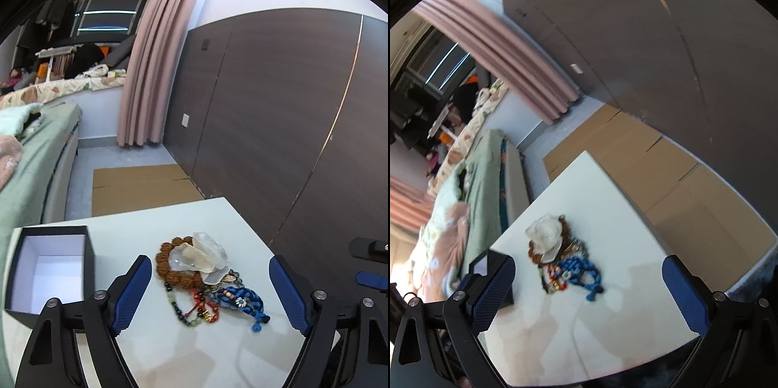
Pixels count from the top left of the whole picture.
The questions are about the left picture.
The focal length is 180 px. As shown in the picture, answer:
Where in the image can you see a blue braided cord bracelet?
(244, 301)

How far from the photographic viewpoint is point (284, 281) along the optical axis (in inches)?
3.12

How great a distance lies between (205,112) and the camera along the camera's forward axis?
1068 mm

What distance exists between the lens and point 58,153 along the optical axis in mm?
639

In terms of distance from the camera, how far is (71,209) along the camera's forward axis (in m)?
0.848

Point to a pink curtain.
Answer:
(154, 75)

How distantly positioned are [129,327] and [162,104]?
1597 millimetres

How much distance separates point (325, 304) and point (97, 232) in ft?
0.961

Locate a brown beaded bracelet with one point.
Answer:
(172, 268)

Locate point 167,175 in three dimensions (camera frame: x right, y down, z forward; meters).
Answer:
(-0.192, -0.135, 1.311)

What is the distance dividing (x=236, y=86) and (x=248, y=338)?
0.971 metres

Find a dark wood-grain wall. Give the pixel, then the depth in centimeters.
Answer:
[297, 104], 53.2 centimeters

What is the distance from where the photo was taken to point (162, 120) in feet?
5.152

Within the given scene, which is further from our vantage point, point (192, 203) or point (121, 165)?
point (121, 165)

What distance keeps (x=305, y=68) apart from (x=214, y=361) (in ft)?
2.687

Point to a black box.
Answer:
[49,230]

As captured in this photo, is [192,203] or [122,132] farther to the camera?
[122,132]

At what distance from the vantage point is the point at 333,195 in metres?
0.455

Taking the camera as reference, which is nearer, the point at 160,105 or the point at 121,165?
the point at 121,165

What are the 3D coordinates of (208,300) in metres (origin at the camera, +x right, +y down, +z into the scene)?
(0.016, 0.135, 0.205)

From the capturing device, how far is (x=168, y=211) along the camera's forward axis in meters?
0.333

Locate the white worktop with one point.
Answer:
[178, 218]

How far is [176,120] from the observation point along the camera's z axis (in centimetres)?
144.1
